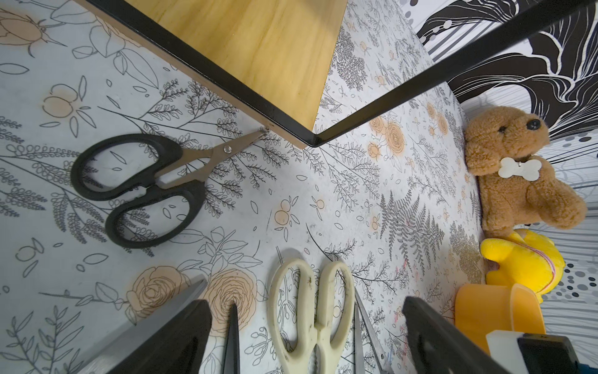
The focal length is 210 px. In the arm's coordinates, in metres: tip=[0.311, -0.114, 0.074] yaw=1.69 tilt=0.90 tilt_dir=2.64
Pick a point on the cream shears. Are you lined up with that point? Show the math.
Cream shears: at (309, 312)
Where the gripper would land if lowered straight down: (247, 283)
Error right in the image ≈ 0.045 m
Error up in the image ≈ -0.022 m
Image right, in the arm's axes = (cos(yaw), sin(yaw)) = (cos(1.69), sin(1.69)) = (-0.119, 0.993)
Image up, in the arm's axes = (-sin(yaw), cos(yaw)) = (-0.993, -0.119)
Move = error right × image right + error up × image up = 0.045 × (-0.119, 0.993) + (-0.022) × (-0.993, -0.119) = (0.016, 0.047) m
New position = tip + move = (0.311, -0.114) + (0.016, 0.047) = (0.327, -0.067) m
Length of the move = √(0.016² + 0.047²) = 0.050 m
Lined up (within 0.02 m)? 0.050 ≥ 0.02, so no
